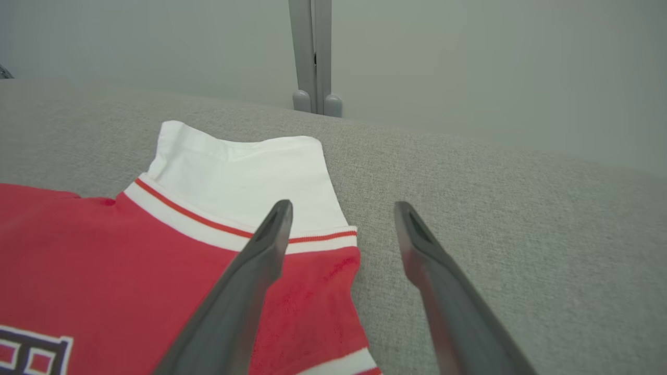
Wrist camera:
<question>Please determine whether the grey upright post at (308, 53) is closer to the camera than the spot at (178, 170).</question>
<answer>No.</answer>
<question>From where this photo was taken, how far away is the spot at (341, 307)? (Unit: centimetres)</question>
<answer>Around 13.5 cm.</answer>
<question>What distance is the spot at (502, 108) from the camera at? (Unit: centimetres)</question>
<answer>Around 46.8 cm.</answer>
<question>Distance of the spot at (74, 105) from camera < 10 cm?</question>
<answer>No.</answer>
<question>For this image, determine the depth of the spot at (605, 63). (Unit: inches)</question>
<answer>Around 14.9 in.</answer>
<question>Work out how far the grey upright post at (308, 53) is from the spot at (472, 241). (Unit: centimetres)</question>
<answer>Around 46.4 cm.</answer>
